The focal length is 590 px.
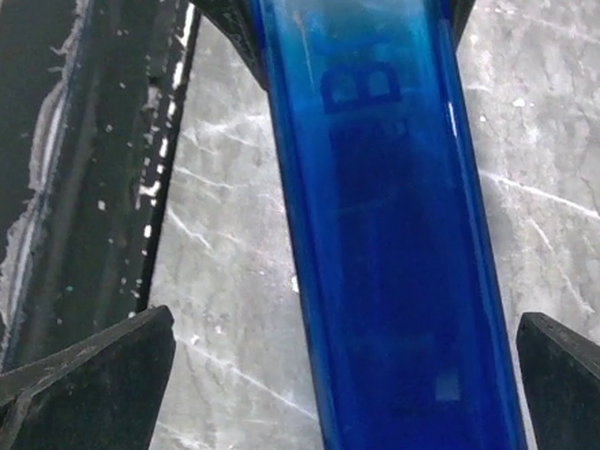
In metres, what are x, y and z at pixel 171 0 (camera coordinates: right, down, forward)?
(-0.067, -0.119, 0.329)

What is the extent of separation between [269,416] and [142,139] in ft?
0.49

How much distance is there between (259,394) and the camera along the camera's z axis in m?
0.25

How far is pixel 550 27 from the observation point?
265mm

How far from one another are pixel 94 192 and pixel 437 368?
8.24 inches

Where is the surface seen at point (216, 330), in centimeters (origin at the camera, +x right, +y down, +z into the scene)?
(-3.7, 4.7, 26.7)

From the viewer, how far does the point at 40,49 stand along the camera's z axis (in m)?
0.34

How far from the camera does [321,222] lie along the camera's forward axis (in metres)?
0.17

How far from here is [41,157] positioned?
12.51 inches

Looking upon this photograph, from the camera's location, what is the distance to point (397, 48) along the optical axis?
0.574 ft

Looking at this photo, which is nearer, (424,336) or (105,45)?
(424,336)

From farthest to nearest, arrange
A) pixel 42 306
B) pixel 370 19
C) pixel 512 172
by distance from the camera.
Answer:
pixel 42 306, pixel 512 172, pixel 370 19

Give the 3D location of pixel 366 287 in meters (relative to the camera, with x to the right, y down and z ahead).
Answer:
(0.019, 0.018, 0.166)

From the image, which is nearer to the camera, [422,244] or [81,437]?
[81,437]

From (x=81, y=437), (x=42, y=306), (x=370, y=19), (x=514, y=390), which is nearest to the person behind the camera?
(x=81, y=437)

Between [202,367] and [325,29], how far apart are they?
0.513ft

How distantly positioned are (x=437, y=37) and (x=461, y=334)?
0.09 meters

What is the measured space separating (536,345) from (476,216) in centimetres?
5.0

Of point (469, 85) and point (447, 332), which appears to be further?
point (469, 85)

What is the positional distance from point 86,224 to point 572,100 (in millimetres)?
235

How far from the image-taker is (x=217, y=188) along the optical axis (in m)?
0.29

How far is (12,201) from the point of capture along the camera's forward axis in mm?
313

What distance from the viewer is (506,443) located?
151 mm
